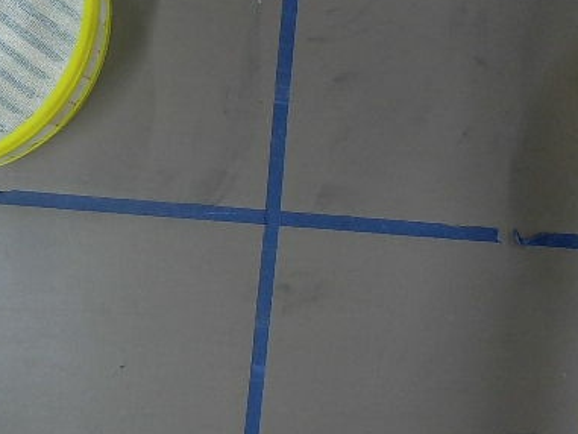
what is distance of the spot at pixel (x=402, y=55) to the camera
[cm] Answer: It's about 46.7 cm away.
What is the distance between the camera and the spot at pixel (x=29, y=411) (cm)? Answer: Maybe 47.0 cm.
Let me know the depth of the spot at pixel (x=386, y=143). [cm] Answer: Close to 47.3 cm.
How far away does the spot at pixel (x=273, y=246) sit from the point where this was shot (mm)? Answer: I'd estimate 473 mm.
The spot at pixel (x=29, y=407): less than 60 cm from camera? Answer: Yes
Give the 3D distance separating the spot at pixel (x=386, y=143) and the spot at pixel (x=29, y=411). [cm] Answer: I'd say 30.2 cm.
